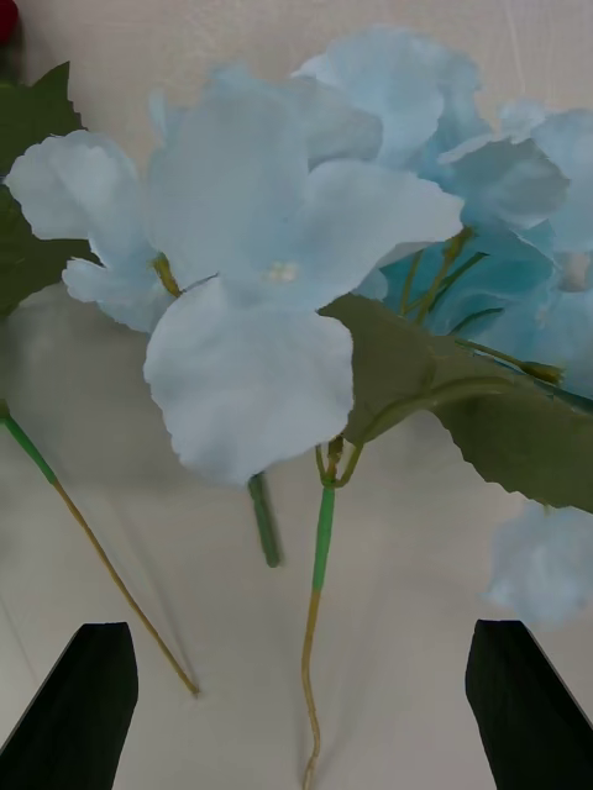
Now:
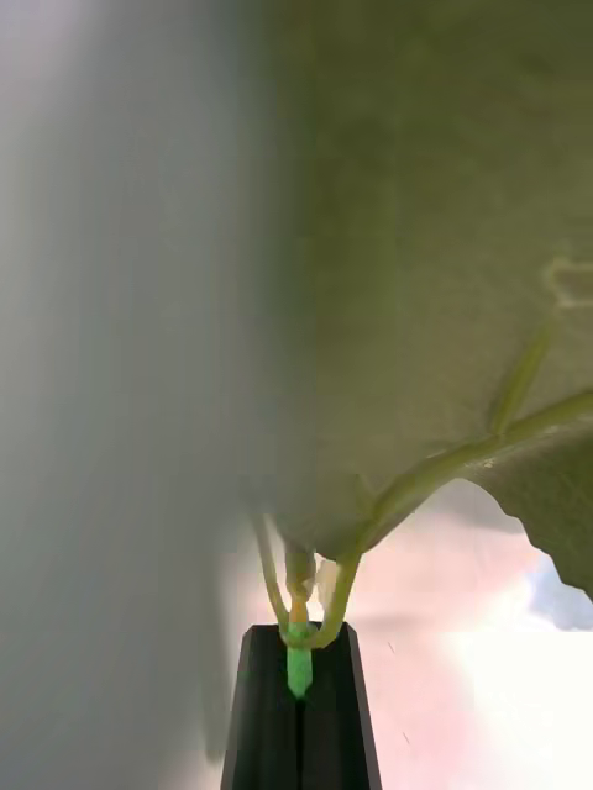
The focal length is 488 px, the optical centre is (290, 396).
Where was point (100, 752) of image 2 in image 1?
[205, 566]
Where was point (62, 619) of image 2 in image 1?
[170, 487]
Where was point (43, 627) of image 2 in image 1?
[160, 494]
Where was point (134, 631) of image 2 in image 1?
[214, 489]
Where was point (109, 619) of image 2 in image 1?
[198, 484]
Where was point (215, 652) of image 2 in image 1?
[263, 495]
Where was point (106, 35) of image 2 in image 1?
[143, 117]
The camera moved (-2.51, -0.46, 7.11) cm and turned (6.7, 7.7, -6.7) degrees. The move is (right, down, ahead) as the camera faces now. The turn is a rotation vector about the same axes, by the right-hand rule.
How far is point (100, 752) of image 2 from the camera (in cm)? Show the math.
Same point in image 1: (205, 566)
Lens distortion: too large to triangulate
Depth ≈ 14.0 cm
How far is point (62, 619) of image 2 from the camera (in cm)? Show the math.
Same point in image 1: (170, 487)
Lens distortion: small
Without the rotation = (170, 487) rotated by (-6.7, -7.7, 6.7) degrees = (79, 533)
Parallax in y = 533 - 619 = -86 px
Pixels from centre = 533 - 396 = 137 px
Depth = (focal length × move down - pixels from centre × move ahead) / parallax = (488 × (-0.46) - 137 × 7.11) / (-86) = (-224.48 - 974.07) / (-86) = -1198.55 / (-86) = 13.9 cm
